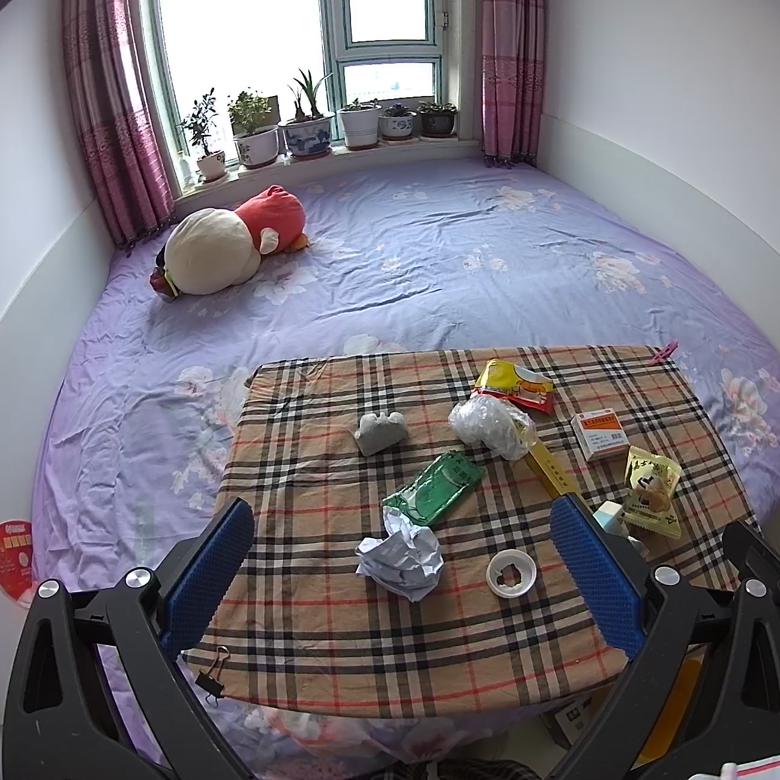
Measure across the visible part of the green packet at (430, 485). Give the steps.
True span ≈ 3.9 cm
Opposite edges: (420, 474), (449, 506)
Span in the image = √((449 − 420)² + (506 − 474)²) = 43 px
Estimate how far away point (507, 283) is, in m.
0.955
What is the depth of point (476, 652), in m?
0.221
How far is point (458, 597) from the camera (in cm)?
25.3
